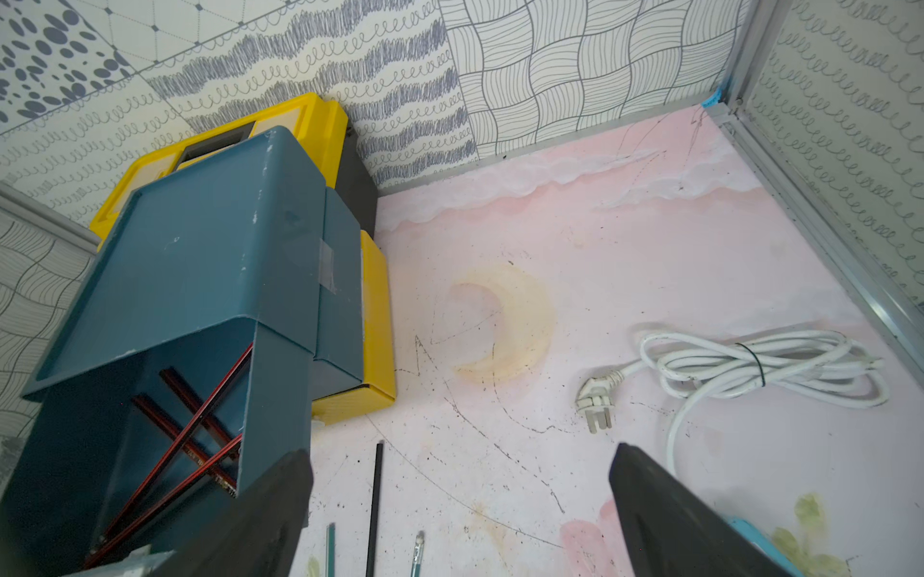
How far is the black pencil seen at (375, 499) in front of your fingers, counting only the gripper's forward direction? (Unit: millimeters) ~144 mm
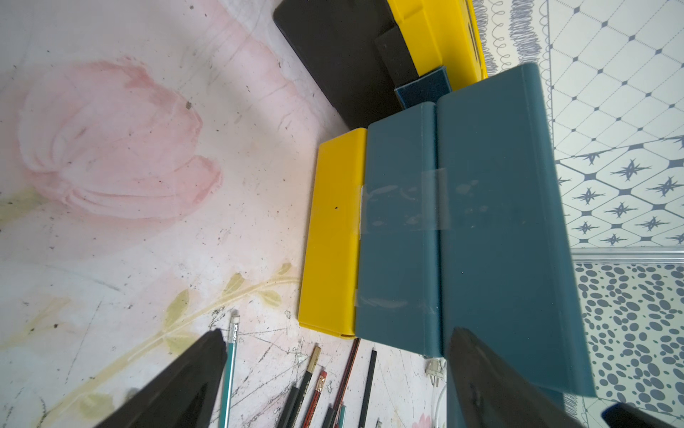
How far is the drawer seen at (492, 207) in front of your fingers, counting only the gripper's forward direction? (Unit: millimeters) ~87 mm
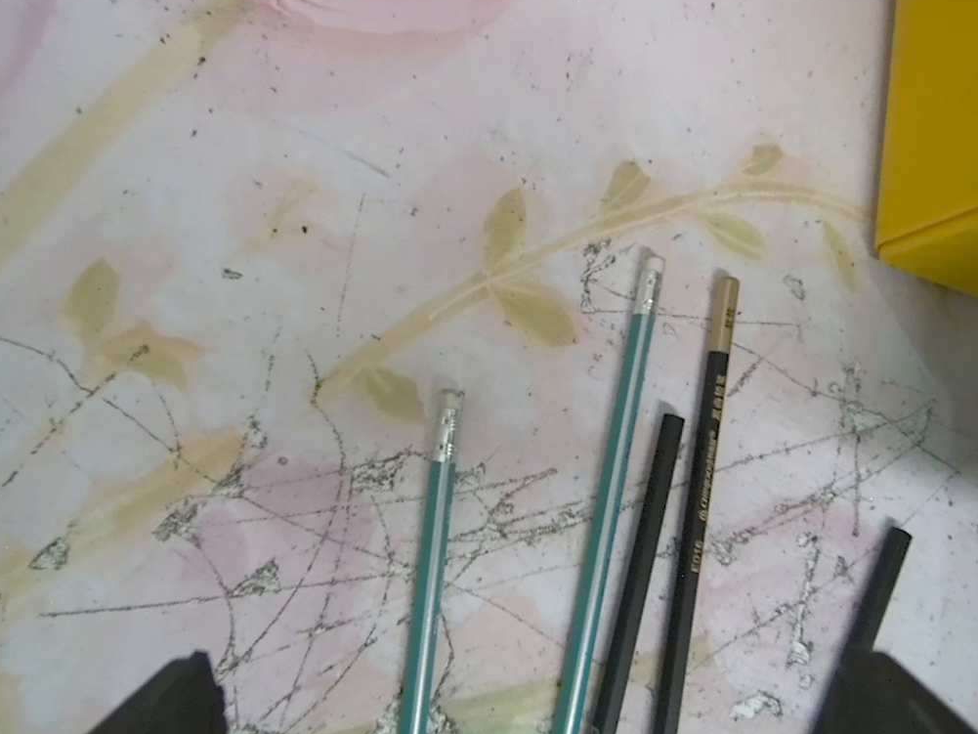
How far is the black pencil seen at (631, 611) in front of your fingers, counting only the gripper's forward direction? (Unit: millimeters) ~76 mm
